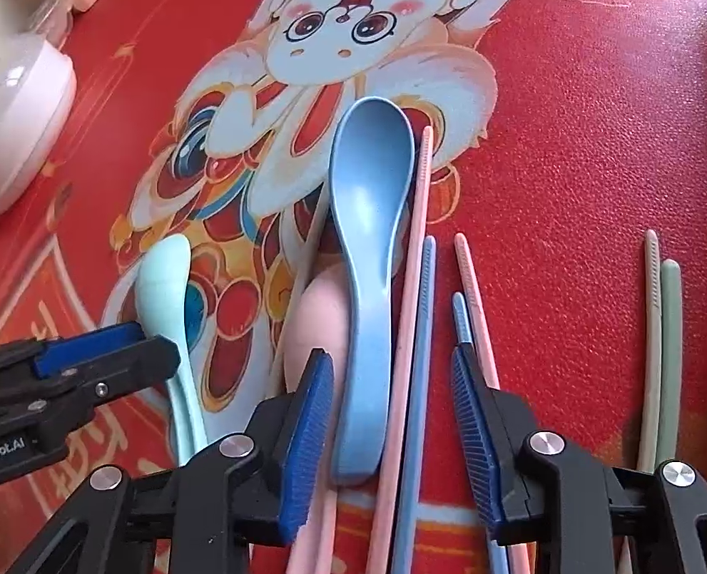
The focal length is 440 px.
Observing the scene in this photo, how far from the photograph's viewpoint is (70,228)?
0.28 meters

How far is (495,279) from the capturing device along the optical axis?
0.15 meters

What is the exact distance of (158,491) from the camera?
76mm

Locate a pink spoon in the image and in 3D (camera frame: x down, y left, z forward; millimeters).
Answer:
(319, 319), at (11, 12, 152)

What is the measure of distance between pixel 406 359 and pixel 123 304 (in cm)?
17.0

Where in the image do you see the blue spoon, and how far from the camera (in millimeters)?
[372,184], 168 millimeters

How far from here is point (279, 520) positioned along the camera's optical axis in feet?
0.22

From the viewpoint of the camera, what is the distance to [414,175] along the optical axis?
0.579 feet

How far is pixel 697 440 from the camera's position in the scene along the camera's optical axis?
0.347 ft

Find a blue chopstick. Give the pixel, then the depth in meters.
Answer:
(419, 355), 0.150 meters

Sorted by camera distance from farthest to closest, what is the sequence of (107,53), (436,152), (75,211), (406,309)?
(107,53), (75,211), (436,152), (406,309)

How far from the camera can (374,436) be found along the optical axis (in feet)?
0.46

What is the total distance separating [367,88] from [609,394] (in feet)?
0.58

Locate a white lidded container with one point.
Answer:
(5, 134)

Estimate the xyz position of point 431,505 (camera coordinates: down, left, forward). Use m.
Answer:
(0.075, -0.025, 0.136)

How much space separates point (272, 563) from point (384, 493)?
0.06 meters

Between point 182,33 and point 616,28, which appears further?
point 182,33

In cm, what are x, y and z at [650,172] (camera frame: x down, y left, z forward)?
(-4.3, -11.4, 13.8)

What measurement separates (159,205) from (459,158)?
173mm

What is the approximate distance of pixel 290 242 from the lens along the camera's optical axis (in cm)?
19.3

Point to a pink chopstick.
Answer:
(408, 319)

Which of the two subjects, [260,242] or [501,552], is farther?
[260,242]
